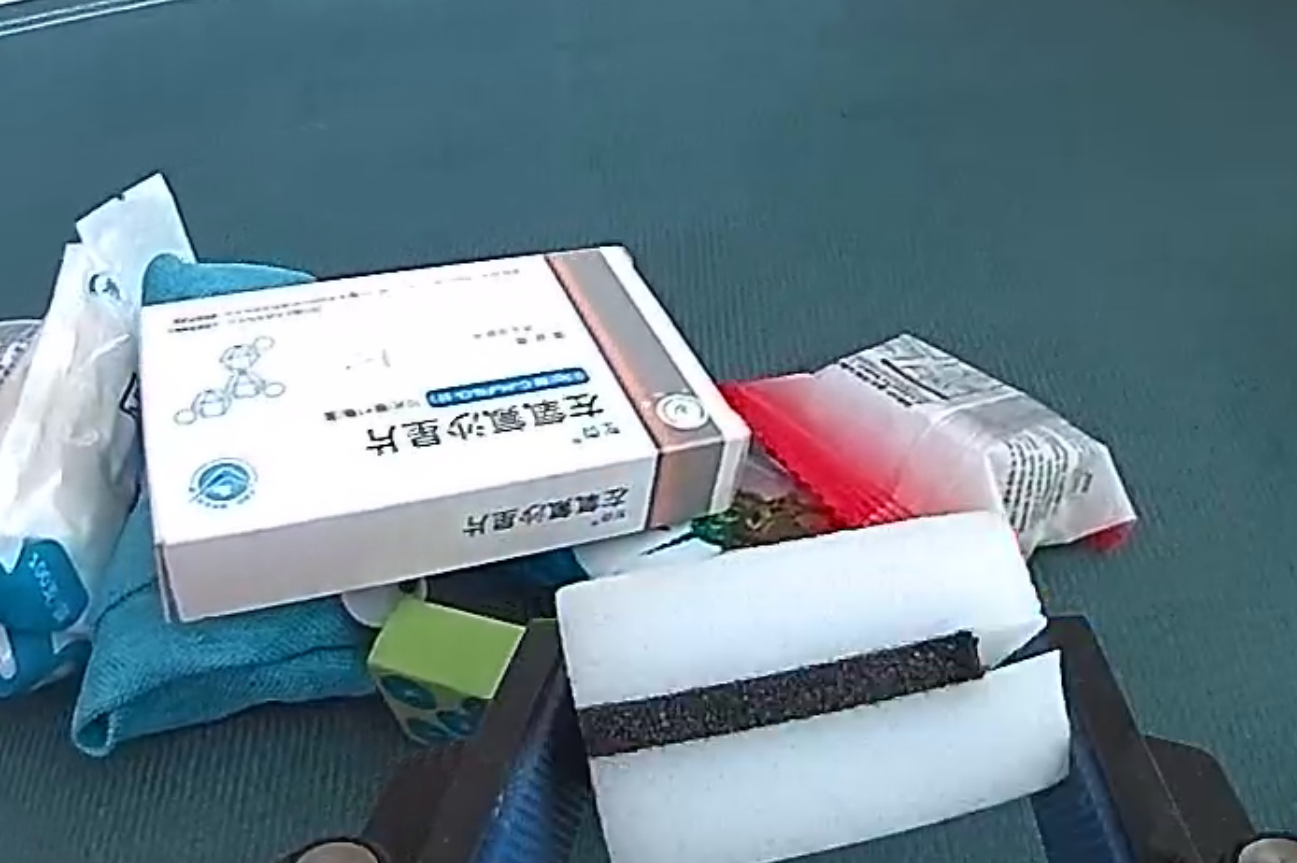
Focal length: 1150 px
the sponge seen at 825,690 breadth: 2.8 cm
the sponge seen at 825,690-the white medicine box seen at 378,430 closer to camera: The sponge
